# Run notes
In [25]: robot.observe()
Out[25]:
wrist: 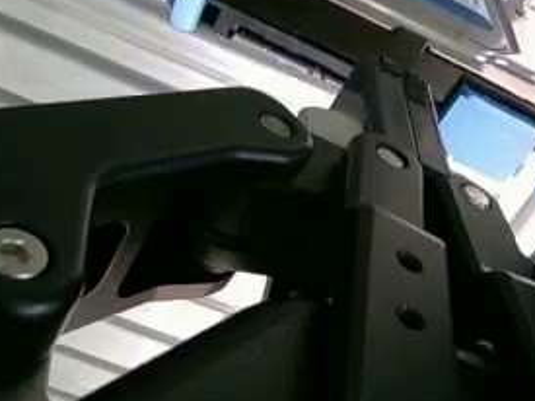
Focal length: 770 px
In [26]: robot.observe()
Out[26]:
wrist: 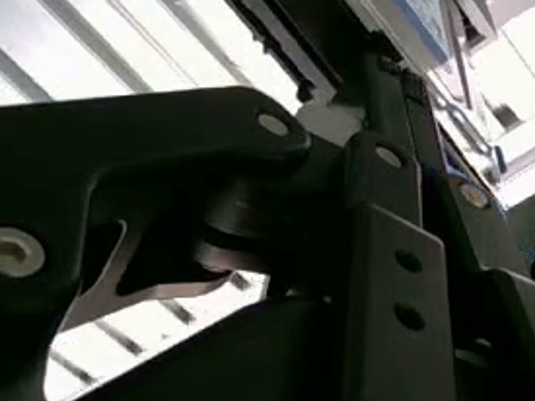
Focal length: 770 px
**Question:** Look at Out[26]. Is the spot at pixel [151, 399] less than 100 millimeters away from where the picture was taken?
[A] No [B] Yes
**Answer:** [B]

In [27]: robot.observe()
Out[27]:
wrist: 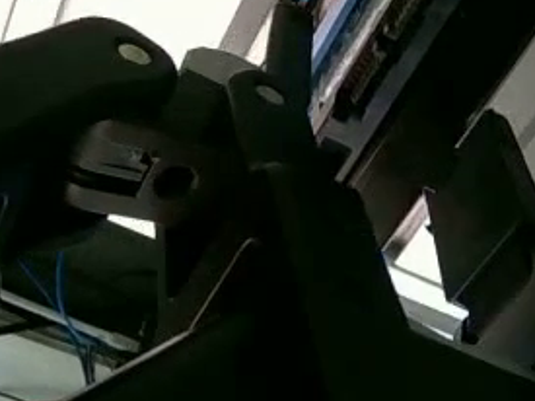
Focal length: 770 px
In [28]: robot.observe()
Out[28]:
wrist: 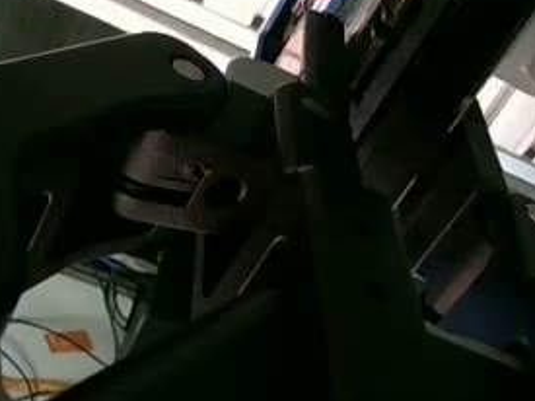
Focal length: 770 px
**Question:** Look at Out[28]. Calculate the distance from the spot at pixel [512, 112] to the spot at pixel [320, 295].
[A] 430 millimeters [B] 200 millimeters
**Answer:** [A]

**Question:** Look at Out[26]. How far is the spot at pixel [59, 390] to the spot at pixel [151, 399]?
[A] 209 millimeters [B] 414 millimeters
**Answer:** [B]

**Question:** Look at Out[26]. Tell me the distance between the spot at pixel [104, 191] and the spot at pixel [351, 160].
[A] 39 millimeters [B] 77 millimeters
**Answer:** [A]

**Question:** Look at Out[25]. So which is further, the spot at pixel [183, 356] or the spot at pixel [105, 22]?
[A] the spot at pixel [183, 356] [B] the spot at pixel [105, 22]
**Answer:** [B]

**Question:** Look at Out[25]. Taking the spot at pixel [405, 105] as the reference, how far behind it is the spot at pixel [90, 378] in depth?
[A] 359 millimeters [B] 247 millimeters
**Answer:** [A]

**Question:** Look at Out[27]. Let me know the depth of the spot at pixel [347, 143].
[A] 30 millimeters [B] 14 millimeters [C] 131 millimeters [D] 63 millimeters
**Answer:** [C]

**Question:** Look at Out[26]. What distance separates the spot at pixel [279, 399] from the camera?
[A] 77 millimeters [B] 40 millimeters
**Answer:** [A]

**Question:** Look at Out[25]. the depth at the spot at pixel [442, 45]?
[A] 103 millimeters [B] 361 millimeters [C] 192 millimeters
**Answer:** [C]

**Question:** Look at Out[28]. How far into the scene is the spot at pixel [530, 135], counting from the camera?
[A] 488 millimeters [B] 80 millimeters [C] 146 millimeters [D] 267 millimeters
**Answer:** [A]

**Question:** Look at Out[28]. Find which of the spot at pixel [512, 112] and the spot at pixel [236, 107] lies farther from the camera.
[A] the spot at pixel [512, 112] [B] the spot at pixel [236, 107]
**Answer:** [A]

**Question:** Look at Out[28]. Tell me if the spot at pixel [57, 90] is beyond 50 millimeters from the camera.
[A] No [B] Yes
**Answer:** [B]

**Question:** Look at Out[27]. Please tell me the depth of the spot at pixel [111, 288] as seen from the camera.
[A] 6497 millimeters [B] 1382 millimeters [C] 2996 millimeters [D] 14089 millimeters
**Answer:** [B]

